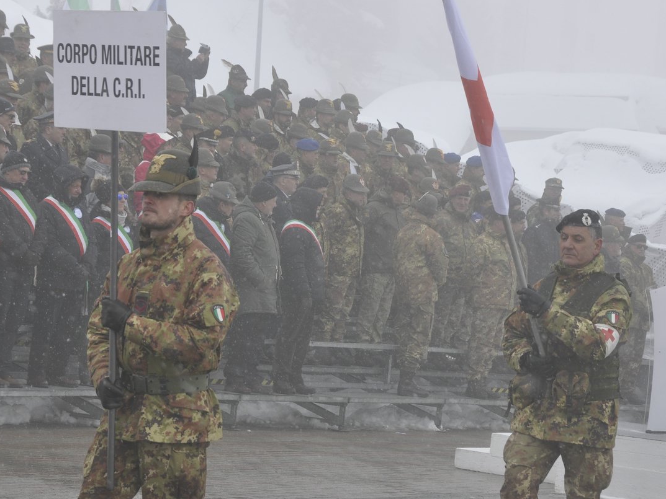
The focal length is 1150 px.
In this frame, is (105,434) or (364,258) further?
(364,258)

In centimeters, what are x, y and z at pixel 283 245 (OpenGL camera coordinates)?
(-56, 4, -1294)

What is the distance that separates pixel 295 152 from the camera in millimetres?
15162

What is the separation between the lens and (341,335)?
13986 millimetres

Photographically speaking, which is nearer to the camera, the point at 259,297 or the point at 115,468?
the point at 115,468

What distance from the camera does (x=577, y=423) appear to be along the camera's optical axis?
6.22 metres

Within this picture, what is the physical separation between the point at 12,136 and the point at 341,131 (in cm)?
597

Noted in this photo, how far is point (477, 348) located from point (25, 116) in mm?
6575

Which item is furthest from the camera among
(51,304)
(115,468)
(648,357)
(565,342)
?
(648,357)

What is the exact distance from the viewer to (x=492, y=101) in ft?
76.8

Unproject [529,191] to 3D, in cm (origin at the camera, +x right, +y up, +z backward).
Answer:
(337, 100, -1982)

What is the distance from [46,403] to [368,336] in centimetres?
441

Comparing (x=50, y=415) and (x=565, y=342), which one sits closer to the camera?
(x=565, y=342)

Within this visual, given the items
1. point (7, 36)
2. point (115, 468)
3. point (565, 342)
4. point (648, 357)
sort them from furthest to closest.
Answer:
point (648, 357), point (7, 36), point (565, 342), point (115, 468)

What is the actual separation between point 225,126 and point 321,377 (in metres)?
3.24

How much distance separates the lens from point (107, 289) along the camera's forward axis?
5130 mm

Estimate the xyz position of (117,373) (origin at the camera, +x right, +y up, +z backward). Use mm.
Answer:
(-929, -534, -4941)

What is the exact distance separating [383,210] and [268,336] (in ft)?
8.12

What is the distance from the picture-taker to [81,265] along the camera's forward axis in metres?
11.1

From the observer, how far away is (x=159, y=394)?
4.86 meters

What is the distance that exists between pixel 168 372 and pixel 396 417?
9488 millimetres

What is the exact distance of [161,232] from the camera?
500cm

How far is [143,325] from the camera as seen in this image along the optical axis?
15.6 ft
